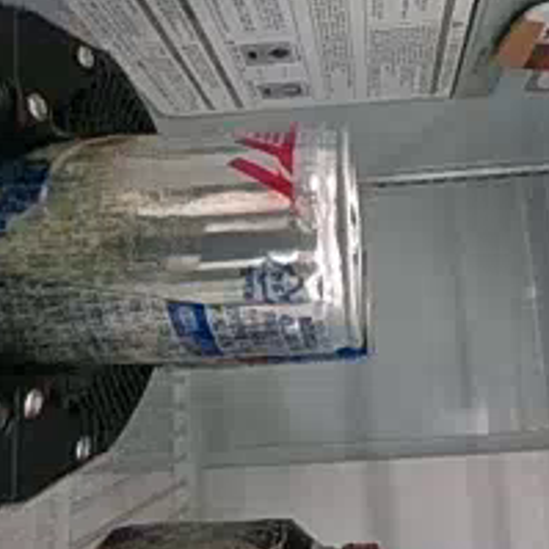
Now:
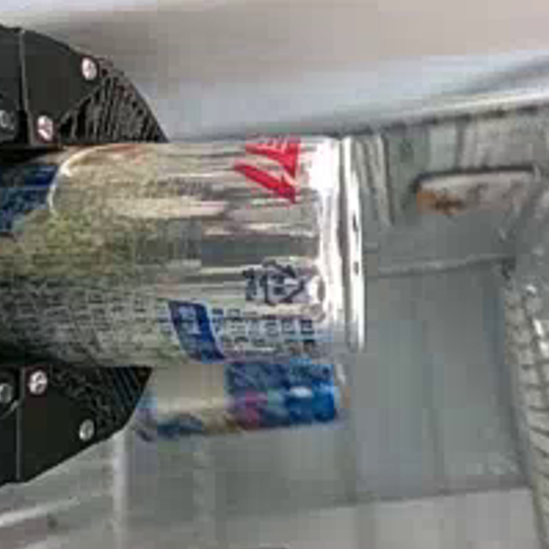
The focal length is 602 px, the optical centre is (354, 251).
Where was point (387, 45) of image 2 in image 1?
out of view
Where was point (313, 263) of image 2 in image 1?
moved
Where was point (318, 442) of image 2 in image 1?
[325, 382]
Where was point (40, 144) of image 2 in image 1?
moved
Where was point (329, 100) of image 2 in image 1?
out of view
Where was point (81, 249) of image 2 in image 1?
moved
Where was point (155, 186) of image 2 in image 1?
moved
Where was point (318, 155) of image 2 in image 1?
moved
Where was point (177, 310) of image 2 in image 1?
moved
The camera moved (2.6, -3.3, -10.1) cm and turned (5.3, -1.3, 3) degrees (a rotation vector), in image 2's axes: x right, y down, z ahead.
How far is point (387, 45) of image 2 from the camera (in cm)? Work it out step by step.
Match in image 1: out of view, so can't triangulate
Depth by eye ≈ 20.5 cm
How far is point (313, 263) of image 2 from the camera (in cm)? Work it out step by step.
Match in image 1: it moved, so can't triangulate
Depth by eye ≈ 12.8 cm
